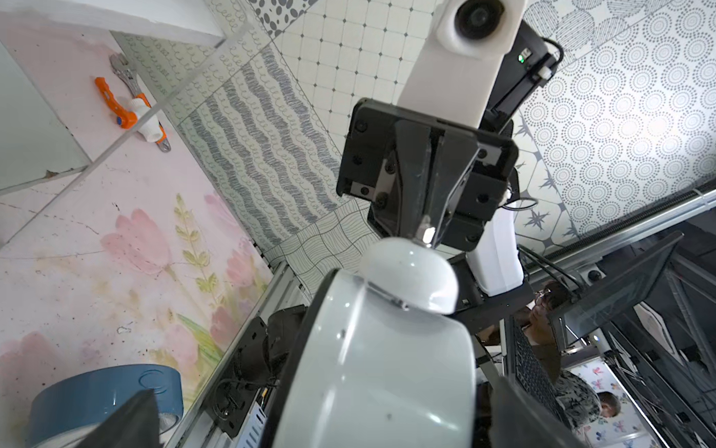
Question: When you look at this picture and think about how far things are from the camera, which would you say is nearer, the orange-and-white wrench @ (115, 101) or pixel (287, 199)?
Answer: The orange-and-white wrench @ (115, 101).

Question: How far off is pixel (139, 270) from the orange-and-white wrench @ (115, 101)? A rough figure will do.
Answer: 11 inches.

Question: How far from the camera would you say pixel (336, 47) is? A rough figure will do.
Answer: 27 inches.

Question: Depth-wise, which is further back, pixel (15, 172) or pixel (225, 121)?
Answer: Pixel (225, 121).

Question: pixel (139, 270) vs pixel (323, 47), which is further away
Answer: Pixel (323, 47).

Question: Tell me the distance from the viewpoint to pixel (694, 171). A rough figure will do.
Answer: 28 inches.

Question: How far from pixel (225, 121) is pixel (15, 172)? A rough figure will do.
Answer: 22 inches.

